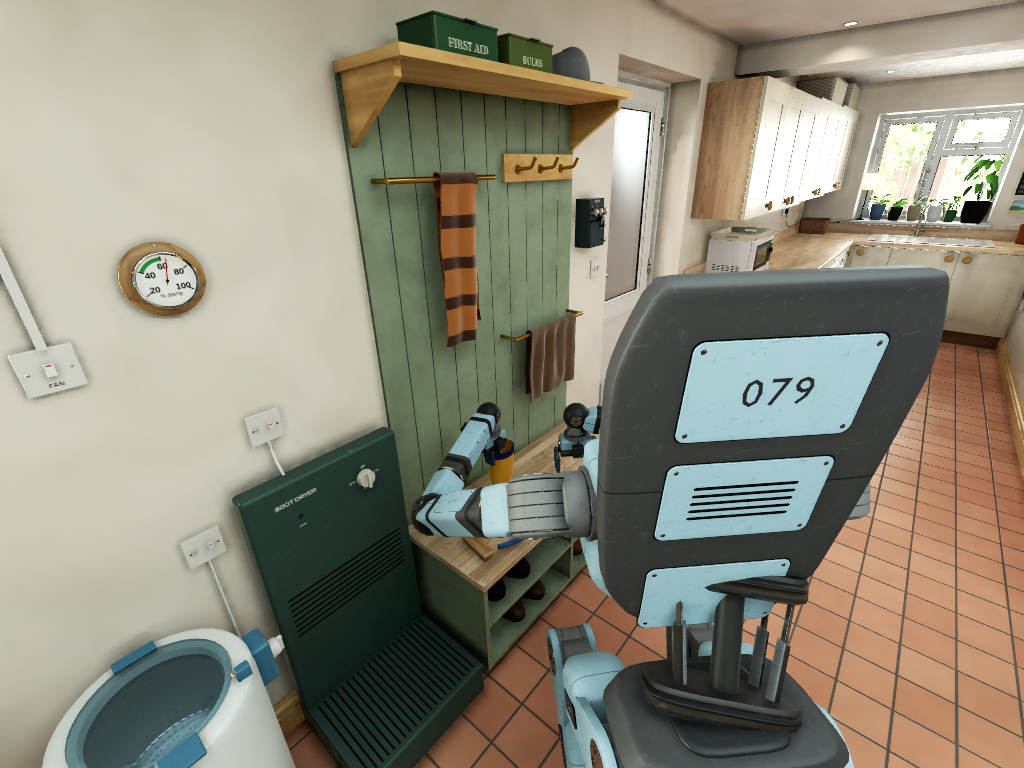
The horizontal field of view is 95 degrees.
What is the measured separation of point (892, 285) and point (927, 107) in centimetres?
592.1

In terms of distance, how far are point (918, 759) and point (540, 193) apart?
2.20 meters

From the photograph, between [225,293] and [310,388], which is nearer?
[225,293]

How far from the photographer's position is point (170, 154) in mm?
929

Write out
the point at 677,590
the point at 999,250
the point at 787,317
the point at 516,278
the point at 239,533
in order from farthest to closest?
1. the point at 999,250
2. the point at 516,278
3. the point at 239,533
4. the point at 677,590
5. the point at 787,317

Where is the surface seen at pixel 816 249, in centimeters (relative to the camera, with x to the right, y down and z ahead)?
(279.7, -123.5, 429.9)

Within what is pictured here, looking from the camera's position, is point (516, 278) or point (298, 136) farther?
point (516, 278)

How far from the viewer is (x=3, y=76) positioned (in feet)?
2.45

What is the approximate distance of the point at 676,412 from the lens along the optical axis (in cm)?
60.7

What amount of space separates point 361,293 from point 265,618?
98.3 cm

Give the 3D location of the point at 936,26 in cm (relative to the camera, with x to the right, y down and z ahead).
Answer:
(214.8, -180.9, 236.9)

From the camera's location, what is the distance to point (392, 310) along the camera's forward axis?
1410mm

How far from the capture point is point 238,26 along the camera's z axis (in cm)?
96.0

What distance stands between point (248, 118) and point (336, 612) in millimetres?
1350

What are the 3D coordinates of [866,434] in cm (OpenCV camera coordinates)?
(49.6, 7.1, 65.5)

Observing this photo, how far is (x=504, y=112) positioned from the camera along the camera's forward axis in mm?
1550

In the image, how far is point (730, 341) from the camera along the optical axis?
1.821 ft

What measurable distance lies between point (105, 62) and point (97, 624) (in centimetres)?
114.1

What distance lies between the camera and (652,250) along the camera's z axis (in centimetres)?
309.0

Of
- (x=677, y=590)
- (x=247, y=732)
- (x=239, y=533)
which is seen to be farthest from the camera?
(x=239, y=533)

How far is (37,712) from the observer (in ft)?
3.27

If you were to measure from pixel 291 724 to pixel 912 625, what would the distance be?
2286 mm

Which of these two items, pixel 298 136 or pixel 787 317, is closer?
pixel 787 317
